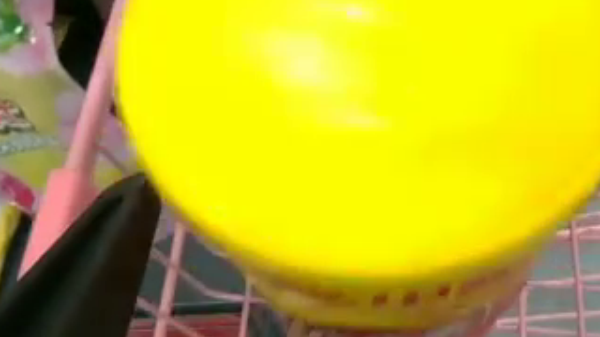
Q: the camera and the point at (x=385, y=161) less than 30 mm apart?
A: no
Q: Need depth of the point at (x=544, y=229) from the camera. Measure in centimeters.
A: Its depth is about 6.7 cm.
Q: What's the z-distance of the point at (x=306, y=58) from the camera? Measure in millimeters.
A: Looks like 76 mm.
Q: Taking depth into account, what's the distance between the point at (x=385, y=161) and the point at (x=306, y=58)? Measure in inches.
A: Estimated: 0.7 in.
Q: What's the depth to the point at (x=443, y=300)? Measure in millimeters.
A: 81 mm, roughly.
